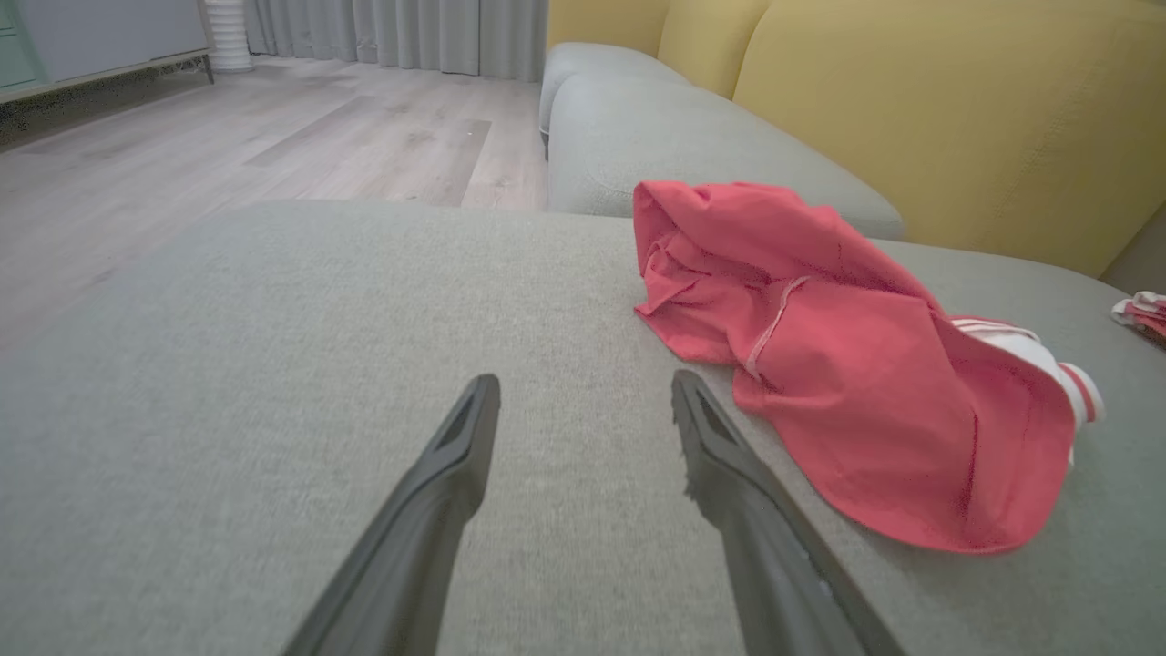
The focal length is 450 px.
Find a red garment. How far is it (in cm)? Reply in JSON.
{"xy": [921, 420], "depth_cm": 18.0}
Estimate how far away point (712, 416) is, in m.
0.09
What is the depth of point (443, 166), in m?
1.64
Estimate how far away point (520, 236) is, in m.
0.38
